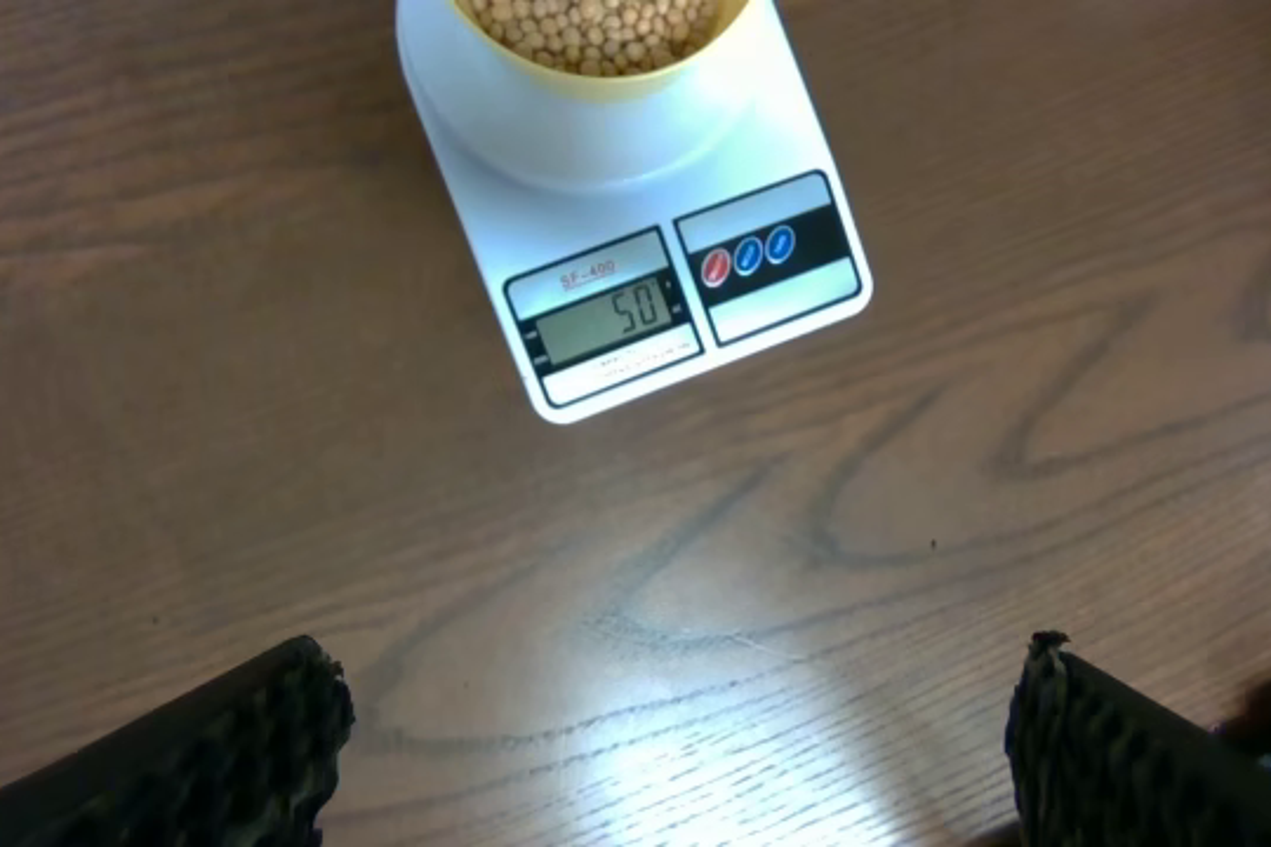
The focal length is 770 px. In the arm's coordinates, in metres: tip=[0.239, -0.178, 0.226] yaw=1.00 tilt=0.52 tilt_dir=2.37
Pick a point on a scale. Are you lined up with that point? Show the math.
Scale: at (634, 292)
Spot straight below the gripper: (618, 531)
Offset right in the image ≈ 0.005 m
Offset up in the image ≈ 0.098 m
Image right, in the arm's axes = (cos(yaw), sin(yaw)) = (cos(1.00), sin(1.00)) = (0.540, 0.841)
Image up, in the arm's axes = (-sin(yaw), cos(yaw)) = (-0.841, 0.540)
Move = offset right × image right + offset up × image up = 0.005 × (0.540, 0.841) + 0.098 × (-0.841, 0.540) = (-0.080, 0.057) m
New position = tip + move = (0.239, -0.178) + (-0.080, 0.057) = (0.159, -0.121) m
Distance to move = √((-0.080)² + 0.057²) = 0.098 m
Lined up (within 0.02 m)? 0.098 ≥ 0.02, so no
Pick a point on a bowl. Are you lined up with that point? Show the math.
Bowl: at (599, 41)
Spot straight below the gripper: (618, 531)
Offset right in the image ≈ -0.012 m
Offset up in the image ≈ 0.181 m
Image right, in the arm's axes = (cos(yaw), sin(yaw)) = (cos(1.00), sin(1.00)) = (0.540, 0.841)
Image up, in the arm's axes = (-sin(yaw), cos(yaw)) = (-0.841, 0.540)
Move = offset right × image right + offset up × image up = -0.012 × (0.540, 0.841) + 0.181 × (-0.841, 0.540) = (-0.159, 0.088) m
New position = tip + move = (0.239, -0.178) + (-0.159, 0.088) = (0.080, -0.090) m
Distance to move = √((-0.159)² + 0.088²) = 0.182 m
Lined up (within 0.02 m)? 0.182 ≥ 0.02, so no
